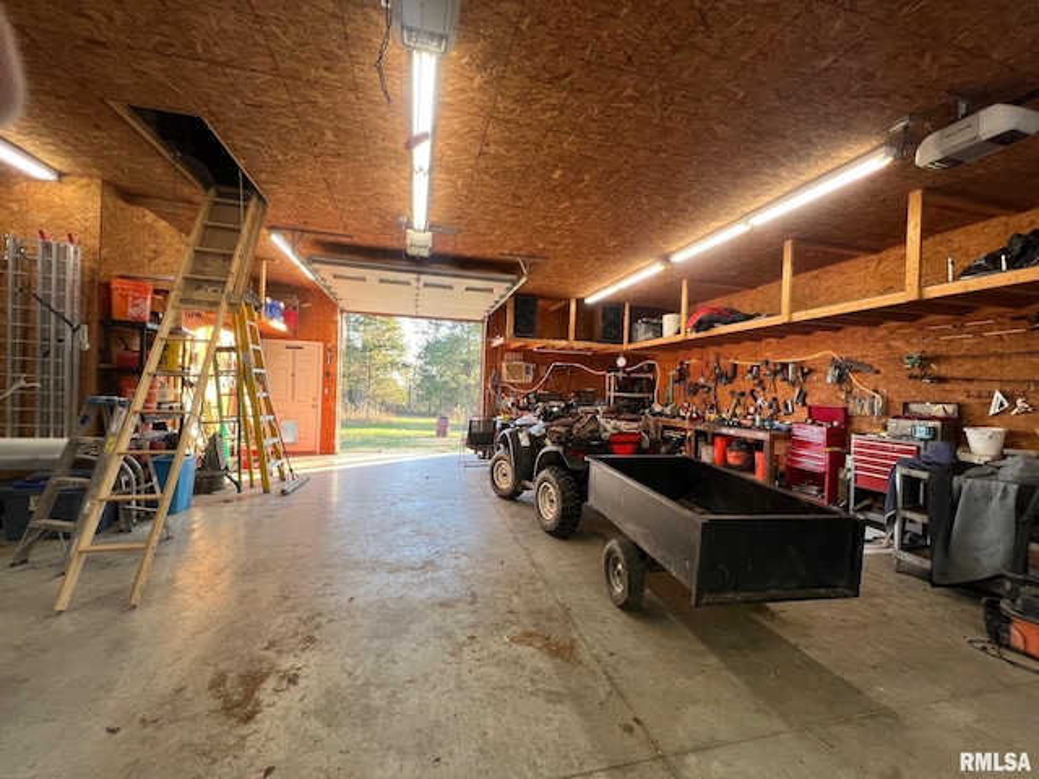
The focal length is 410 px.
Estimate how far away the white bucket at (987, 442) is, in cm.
343.0
